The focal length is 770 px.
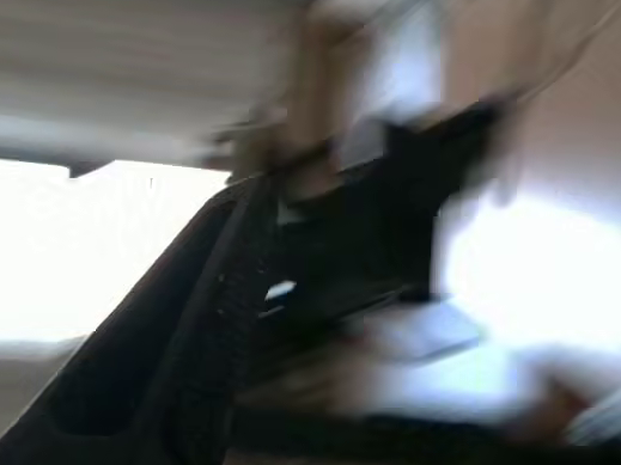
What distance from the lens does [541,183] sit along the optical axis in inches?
33.85

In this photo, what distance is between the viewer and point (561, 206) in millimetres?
804

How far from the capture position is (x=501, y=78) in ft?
3.29

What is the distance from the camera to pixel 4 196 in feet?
9.01

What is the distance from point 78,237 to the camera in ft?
8.91

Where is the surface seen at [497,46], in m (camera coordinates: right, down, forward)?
(0.251, -0.254, 1.030)

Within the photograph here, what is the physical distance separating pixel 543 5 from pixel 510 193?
0.23m

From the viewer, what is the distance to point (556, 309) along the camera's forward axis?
31.26 inches

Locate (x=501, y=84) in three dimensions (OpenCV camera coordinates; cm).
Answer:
(25.1, -19.7, 100.2)

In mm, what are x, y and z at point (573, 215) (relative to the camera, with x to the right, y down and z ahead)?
(272, -17, 775)

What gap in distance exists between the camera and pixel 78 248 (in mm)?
2728

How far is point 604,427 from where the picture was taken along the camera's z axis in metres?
0.67

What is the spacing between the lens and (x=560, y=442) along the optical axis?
67.7cm
